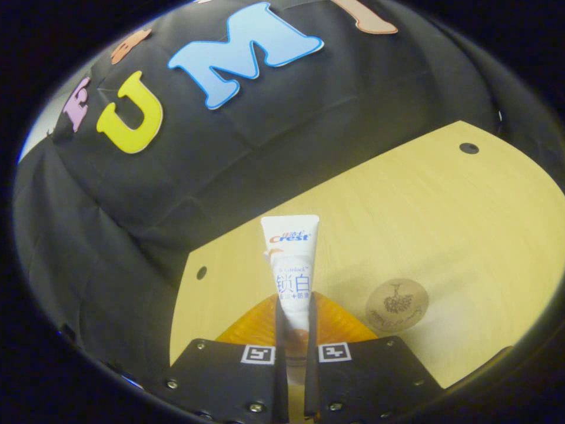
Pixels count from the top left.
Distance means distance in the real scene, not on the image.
The point at x=169, y=246 and the point at x=252, y=89: distance? about 73.8 cm
Compare the depth of the point at x=299, y=176 and the point at x=169, y=246. Which is farther? the point at x=169, y=246
Compute the depth of the point at x=295, y=169 in camera coordinates. about 51.0 cm
how far apart the point at x=164, y=132 and the point at x=299, y=176 about 41.9 cm
Depth-wise, which is further back, the point at x=244, y=90 or the point at x=164, y=132? the point at x=164, y=132
